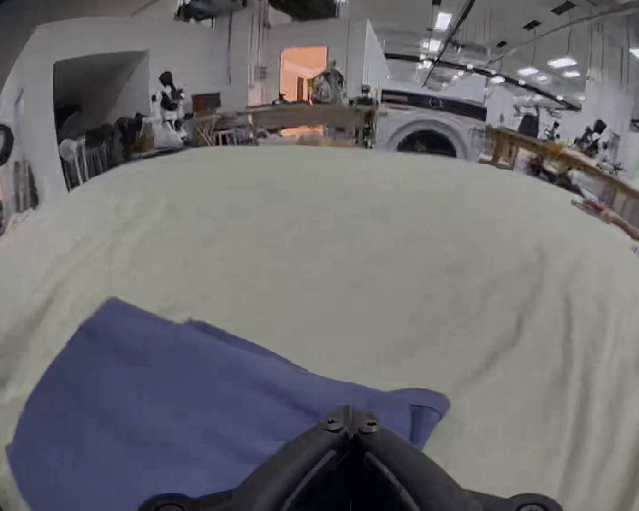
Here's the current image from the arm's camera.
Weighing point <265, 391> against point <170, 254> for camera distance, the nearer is point <265, 391>.
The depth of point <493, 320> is 178 millimeters.
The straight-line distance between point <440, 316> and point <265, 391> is 140 millimeters.
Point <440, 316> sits 185 millimeters from the camera.
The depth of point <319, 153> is 783 millimeters.
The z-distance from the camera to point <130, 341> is 168 millimeters.
